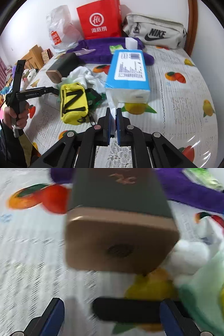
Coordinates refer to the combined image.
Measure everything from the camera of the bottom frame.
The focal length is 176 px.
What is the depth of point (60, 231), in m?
0.164
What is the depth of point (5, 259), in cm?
13.5
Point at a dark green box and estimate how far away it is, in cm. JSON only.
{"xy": [121, 206], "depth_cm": 10.9}
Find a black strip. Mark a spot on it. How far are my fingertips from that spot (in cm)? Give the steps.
Where the fingertips would meet: pixel (111, 301), depth: about 13.1 cm
Black strip: pixel (123, 310), depth: about 13.5 cm
Forward = object depth - fingertip depth = 13.5 - 13.1 = 0.4 cm
Right of the fingertips: about 0.9 cm
Down from the fingertips: about 0.8 cm
Distance = sqrt(forward^2 + right^2 + down^2) = sqrt(0.4^2 + 0.9^2 + 0.8^2) = 1.3 cm
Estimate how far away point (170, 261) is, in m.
0.168
